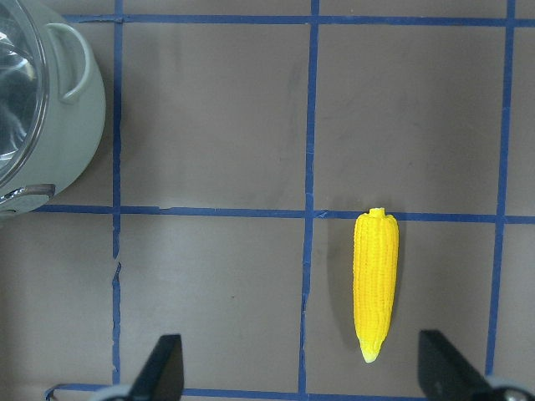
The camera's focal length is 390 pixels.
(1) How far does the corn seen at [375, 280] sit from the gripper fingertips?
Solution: 307 millimeters
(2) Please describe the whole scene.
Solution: A yellow toy ear of corn lies on a grey surface marked with a grid of blue lines. A pale pot with a clear lid is partly in view at the top left. Two dark gripper fingers show at the bottom edge.
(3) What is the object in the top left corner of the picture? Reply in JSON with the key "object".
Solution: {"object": "pot with a glass lid"}
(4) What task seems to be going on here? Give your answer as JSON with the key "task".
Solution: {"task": "probably picking up the toy corn, perhaps to put it in the pot"}
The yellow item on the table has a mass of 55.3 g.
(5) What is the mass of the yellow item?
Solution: The yellow item has a mass of 55.3 g.
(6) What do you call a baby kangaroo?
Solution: A joey
